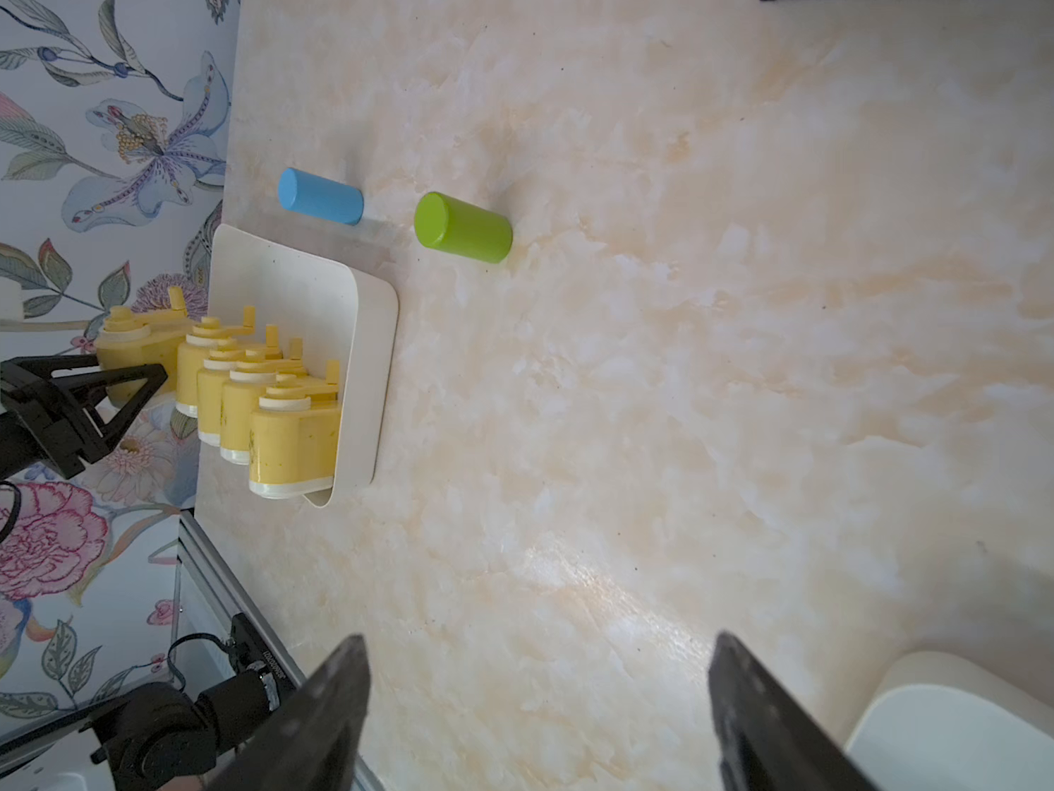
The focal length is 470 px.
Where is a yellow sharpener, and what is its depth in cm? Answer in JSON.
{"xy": [208, 332], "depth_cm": 42.8}
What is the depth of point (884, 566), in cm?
19.8
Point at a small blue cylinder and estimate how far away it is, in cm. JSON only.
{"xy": [321, 197], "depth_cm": 37.2}
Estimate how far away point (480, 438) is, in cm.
33.2
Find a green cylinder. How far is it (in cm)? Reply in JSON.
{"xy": [462, 229], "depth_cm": 27.4}
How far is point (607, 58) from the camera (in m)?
0.263
